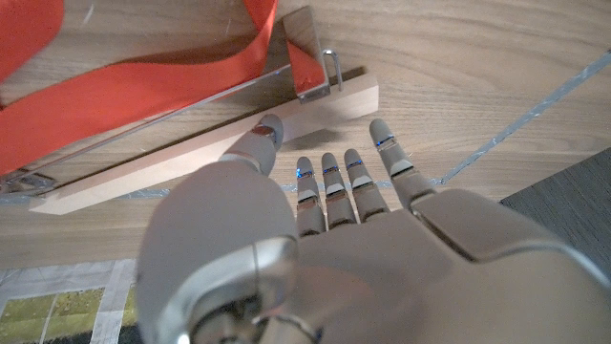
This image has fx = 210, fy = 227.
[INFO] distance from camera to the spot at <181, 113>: 172 mm.
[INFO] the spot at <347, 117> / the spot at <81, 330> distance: 564 mm.
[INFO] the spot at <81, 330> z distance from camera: 382 mm.
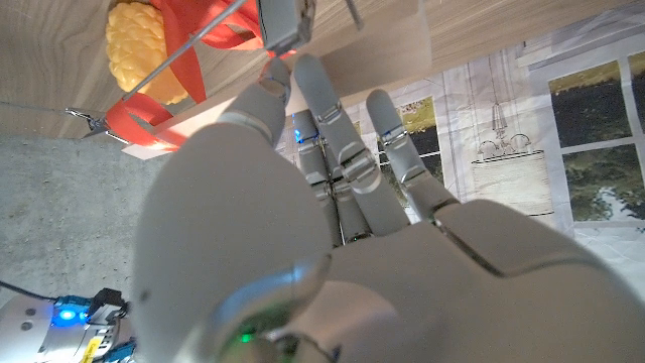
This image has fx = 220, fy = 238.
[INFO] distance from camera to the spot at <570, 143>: 400 mm.
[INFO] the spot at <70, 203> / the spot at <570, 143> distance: 1187 mm.
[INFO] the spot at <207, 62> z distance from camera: 384 mm.
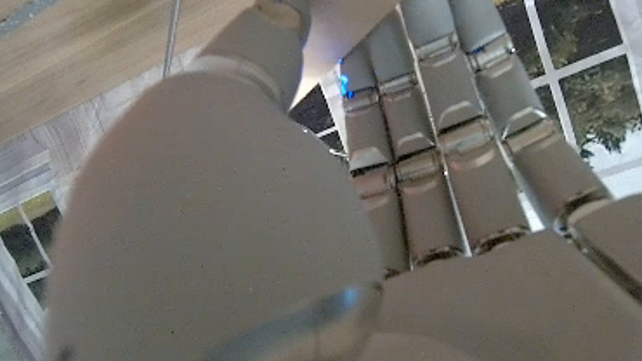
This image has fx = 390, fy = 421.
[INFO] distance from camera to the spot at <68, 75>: 502 mm.
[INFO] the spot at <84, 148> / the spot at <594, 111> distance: 761 mm.
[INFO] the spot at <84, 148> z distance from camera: 689 mm.
